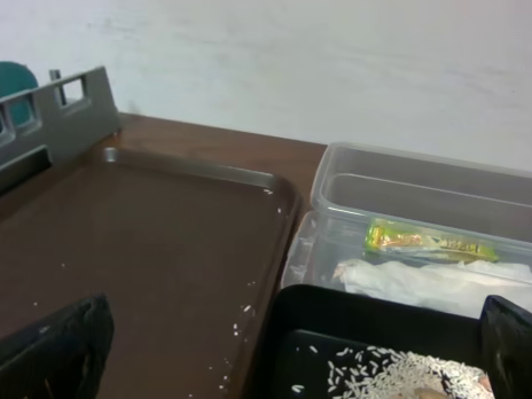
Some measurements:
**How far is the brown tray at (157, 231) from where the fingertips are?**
31.7 cm.

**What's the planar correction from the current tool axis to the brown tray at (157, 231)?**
Left by 13.8 cm / down by 12.5 cm.

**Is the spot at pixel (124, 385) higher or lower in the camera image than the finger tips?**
Lower.

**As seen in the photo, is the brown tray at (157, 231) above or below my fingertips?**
Above.

